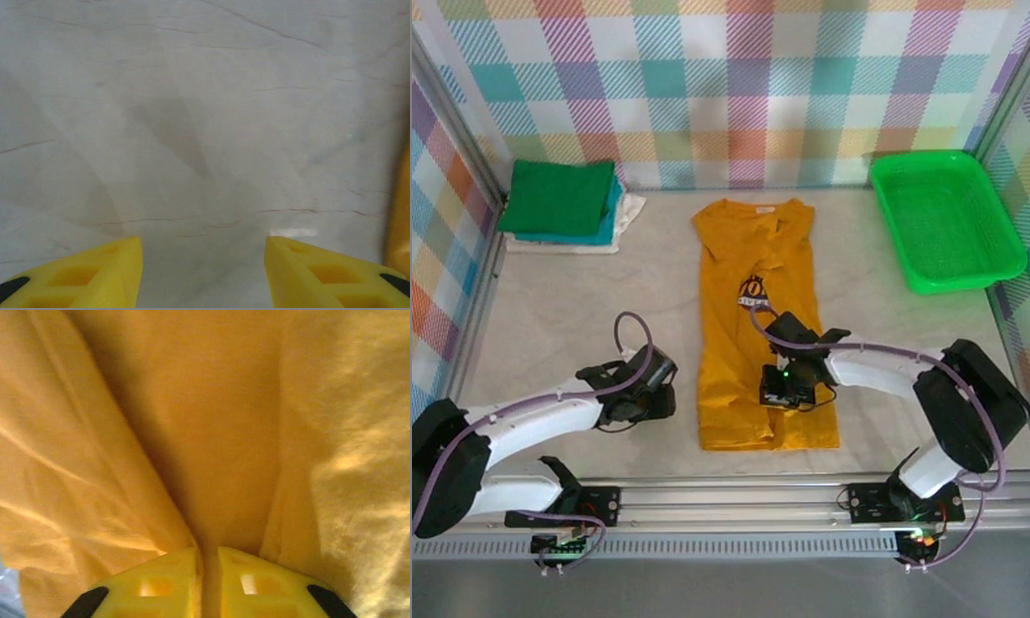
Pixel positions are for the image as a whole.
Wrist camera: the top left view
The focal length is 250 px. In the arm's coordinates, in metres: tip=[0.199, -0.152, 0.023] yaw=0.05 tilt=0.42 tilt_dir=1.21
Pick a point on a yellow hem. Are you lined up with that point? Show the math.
Yellow hem: pixel (400, 212)
Spot straight below the gripper: (200, 241)
Gap right in the image ~ 0.086 m
Gap up in the image ~ 0.009 m
Image right, in the arm's axes = (cos(yaw), sin(yaw)) = (cos(0.05), sin(0.05)) = (0.999, 0.050)
Image up, in the arm's axes = (-sin(yaw), cos(yaw)) = (-0.050, 0.999)
Move = gap right * image right + gap up * image up = 0.086 * (0.999, 0.050) + 0.009 * (-0.050, 0.999) = (0.085, 0.013) m
Target = tip + move = (0.199, -0.152) + (0.085, 0.013) = (0.284, -0.139) m
Distance to move = sqrt(0.085**2 + 0.013**2) = 0.086 m
Lined up (within 0.02 m)? 0.086 >= 0.02, so no
